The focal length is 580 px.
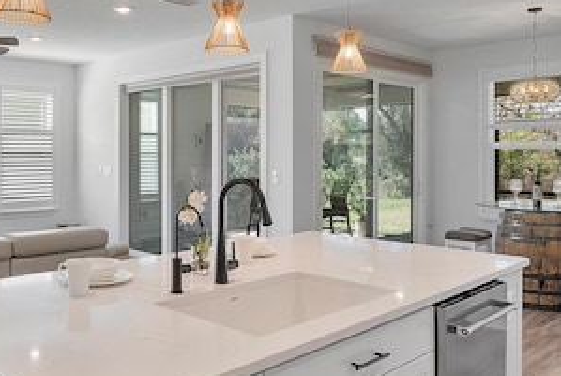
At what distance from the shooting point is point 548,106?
6738mm

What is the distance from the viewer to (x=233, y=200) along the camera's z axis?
6.06 m

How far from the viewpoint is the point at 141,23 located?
5186 millimetres

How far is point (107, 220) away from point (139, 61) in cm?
201

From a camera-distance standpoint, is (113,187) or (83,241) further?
(113,187)

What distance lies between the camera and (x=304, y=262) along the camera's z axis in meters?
2.60

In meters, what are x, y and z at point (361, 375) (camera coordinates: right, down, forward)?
(0.21, 0.53, 1.77)

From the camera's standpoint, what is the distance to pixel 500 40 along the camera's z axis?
6802 mm

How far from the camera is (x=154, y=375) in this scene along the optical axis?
1221 mm

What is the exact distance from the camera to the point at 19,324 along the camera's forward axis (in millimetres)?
1525

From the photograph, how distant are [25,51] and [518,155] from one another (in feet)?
18.3

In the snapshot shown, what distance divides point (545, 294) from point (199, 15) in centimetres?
375

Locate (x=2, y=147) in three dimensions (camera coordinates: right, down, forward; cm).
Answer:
(-341, -49, 664)

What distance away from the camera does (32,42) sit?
5.78 meters

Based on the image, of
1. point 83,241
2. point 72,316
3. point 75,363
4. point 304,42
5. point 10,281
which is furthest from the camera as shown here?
point 304,42

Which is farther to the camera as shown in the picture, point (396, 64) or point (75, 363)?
point (396, 64)

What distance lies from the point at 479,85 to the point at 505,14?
1526 mm

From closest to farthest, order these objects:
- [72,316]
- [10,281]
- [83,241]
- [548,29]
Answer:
[72,316] → [10,281] → [83,241] → [548,29]

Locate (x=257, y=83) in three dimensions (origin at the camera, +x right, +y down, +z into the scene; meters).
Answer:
(-0.25, -1.03, 5.79)

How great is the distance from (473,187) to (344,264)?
492cm

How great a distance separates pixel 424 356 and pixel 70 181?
627 cm

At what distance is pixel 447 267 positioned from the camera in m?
2.56

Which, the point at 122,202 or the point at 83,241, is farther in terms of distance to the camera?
the point at 122,202
